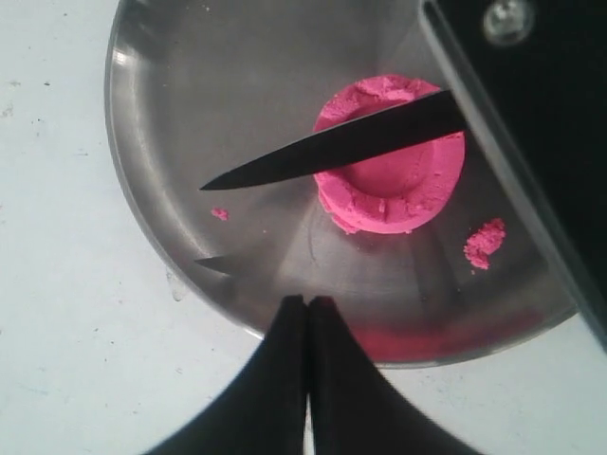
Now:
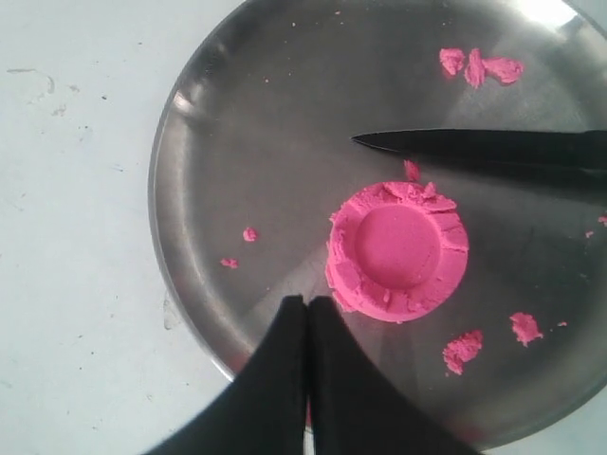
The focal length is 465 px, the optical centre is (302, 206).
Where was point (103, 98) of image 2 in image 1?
[46, 84]
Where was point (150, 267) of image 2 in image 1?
[143, 244]
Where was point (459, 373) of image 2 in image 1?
[486, 267]
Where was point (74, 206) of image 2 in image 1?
[51, 203]
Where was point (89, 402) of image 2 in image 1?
[123, 389]
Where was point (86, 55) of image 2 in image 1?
[16, 44]
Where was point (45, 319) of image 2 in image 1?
[58, 322]
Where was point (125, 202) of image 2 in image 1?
[99, 185]
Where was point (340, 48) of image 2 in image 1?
out of view
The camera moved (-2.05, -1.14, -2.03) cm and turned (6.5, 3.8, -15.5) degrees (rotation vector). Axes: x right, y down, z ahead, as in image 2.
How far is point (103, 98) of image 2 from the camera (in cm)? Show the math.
Match in image 1: (46, 84)
Lens distortion: small
With the camera's turn undone = (46, 84) rotated by (-6.5, -3.8, 15.5) degrees = (49, 67)
Parallax in x = 49 - 103 = -54 px
Pixels from centre = 49 - 302 = -253 px
Depth = (focal length * move right - pixels from centre * move ahead) / parallax = (465 * (-2.05) - (-253) * (-2.03)) / (-54) = (-953.25 - 513.59) / (-54) = -1466.84 / (-54) = 27.2 cm
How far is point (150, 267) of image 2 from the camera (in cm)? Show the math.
Match in image 1: (143, 244)
Lens distortion: small
With the camera's turn undone = (143, 244) rotated by (-6.5, -3.8, 15.5) degrees = (94, 249)
Parallax in x = 94 - 150 = -56 px
Pixels from centre = 94 - 302 = -208 px
Depth = (focal length * move right - pixels from centre * move ahead) / parallax = (465 * (-2.05) - (-208) * (-2.03)) / (-56) = (-953.25 - 422.24) / (-56) = -1375.49 / (-56) = 24.6 cm
